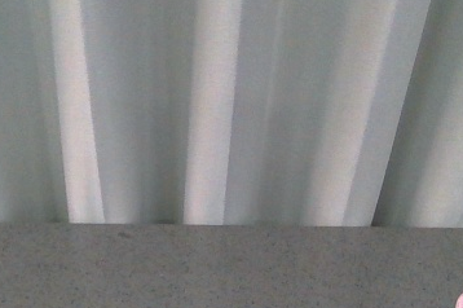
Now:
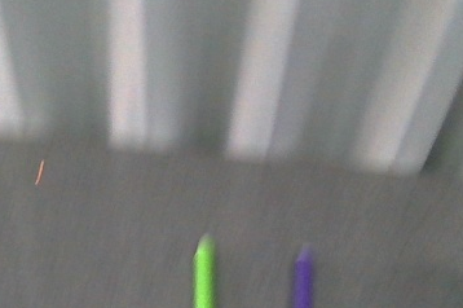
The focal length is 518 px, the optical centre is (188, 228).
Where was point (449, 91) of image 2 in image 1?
[386, 151]
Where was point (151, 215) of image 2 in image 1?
[114, 292]
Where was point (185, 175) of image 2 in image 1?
[145, 249]
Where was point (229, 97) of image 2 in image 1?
[182, 171]
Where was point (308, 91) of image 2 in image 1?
[256, 160]
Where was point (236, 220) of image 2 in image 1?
[197, 290]
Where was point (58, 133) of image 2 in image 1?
[17, 218]
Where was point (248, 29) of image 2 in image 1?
[194, 108]
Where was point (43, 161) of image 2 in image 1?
[3, 246]
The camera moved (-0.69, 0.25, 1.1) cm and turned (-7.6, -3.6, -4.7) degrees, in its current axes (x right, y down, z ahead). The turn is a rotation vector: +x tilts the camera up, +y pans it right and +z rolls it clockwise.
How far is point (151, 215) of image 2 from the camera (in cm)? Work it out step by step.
In image 1: (114, 292)
Lens distortion: small
With the camera's turn undone = (114, 292) rotated by (7.6, 3.6, 4.7) degrees = (145, 218)
Disparity in x = 145 − 151 = -6 px, too small to triangulate
Estimated depth ≈ 52.9 cm
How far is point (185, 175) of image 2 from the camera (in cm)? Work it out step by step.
In image 1: (145, 249)
Lens distortion: small
With the camera's turn undone = (145, 249) rotated by (7.6, 3.6, 4.7) degrees = (179, 178)
Disparity in x = 179 − 185 = -6 px, too small to triangulate
Estimated depth ≈ 59.2 cm
